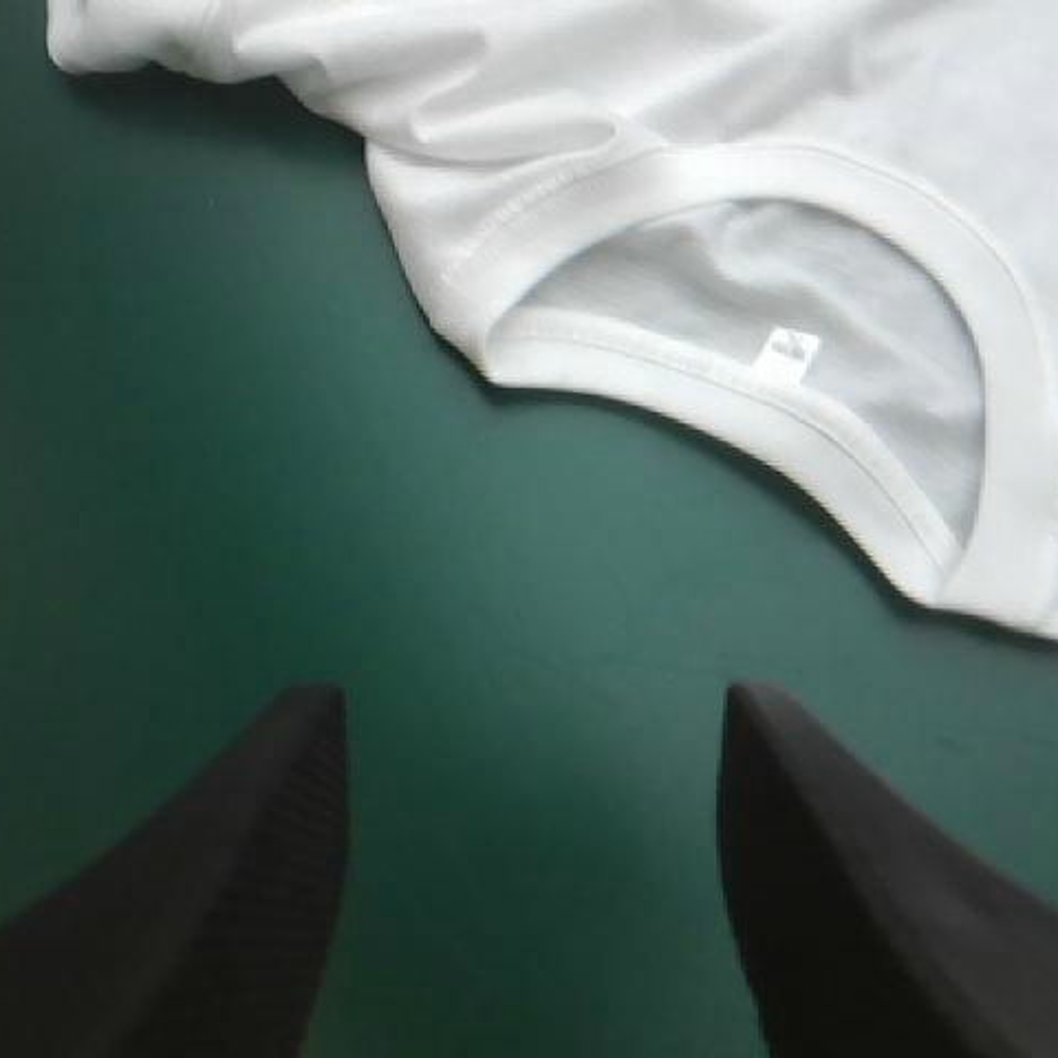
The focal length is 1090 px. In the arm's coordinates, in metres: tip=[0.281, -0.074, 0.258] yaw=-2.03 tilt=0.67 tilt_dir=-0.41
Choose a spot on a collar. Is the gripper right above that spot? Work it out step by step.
Collar: pixel (1001, 419)
Where the gripper would land: (571, 792)
Offset right in the picture ≈ 0.130 m
Offset up in the picture ≈ 0.101 m
Picture right, in the arm's axes = (cos(yaw), sin(yaw)) = (cos(-2.03), sin(-2.03)) = (-0.443, -0.896)
Picture up, in the arm's axes = (-sin(yaw), cos(yaw)) = (0.896, -0.443)
Move = offset right × picture right + offset up × picture up = 0.130 × (-0.443, -0.896) + 0.101 × (0.896, -0.443) = (0.033, -0.161) m
New position = tip + move = (0.281, -0.074) + (0.033, -0.161) = (0.314, -0.235) m
Distance to move = √(0.033² + (-0.161)²) = 0.164 m
Lined up (within 0.02 m)? 0.164 ≥ 0.02, so no
